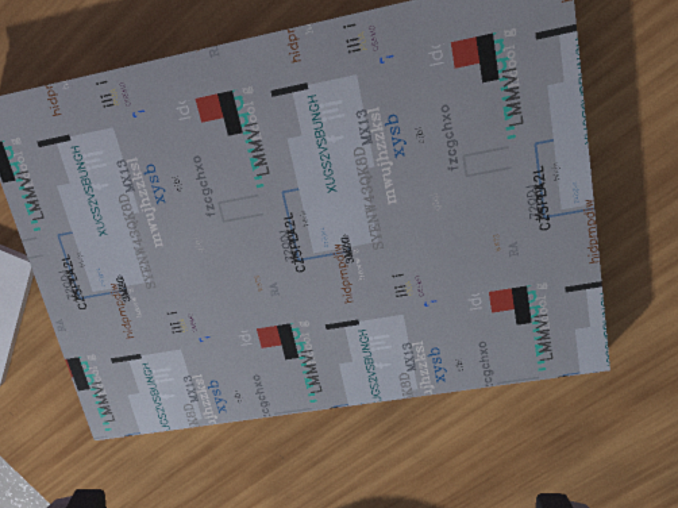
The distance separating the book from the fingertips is 18.2 cm.
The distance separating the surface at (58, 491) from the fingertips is 29.9 cm.
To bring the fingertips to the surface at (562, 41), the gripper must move 9.1 cm to the right, 8.4 cm up and 17.0 cm forward.
